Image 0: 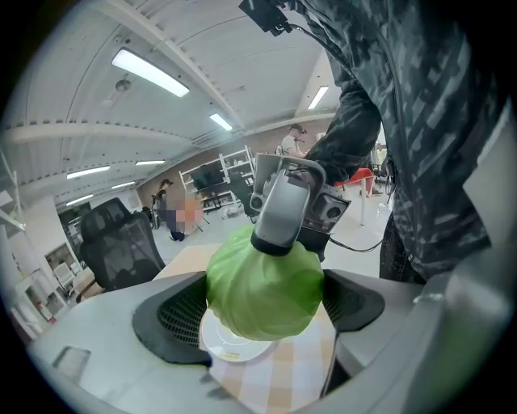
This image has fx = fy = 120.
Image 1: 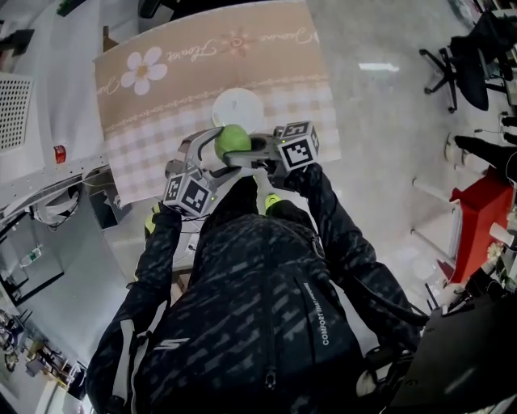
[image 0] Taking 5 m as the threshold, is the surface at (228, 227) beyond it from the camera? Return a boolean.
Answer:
False
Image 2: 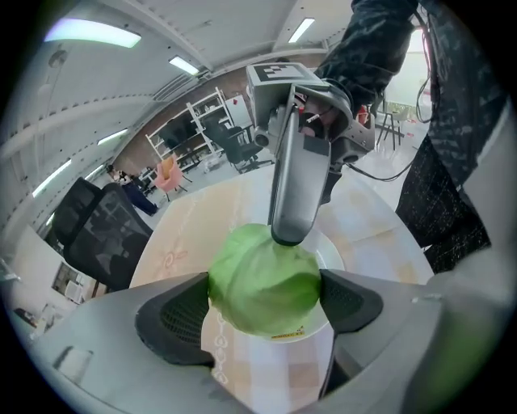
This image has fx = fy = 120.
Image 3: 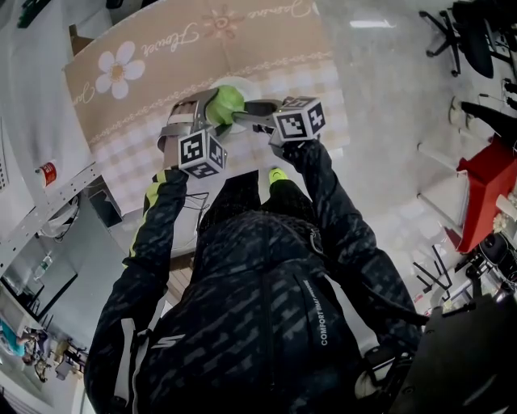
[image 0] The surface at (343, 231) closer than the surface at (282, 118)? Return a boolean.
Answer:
True
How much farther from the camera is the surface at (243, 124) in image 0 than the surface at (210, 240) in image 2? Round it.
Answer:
3.6 m
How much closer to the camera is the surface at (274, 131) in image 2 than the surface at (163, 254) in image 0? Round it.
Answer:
2.1 m
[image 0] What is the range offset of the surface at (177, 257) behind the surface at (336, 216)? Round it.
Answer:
0.3 m
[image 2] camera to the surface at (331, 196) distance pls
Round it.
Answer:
0.2 m
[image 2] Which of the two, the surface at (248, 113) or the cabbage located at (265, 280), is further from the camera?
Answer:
The surface at (248, 113)
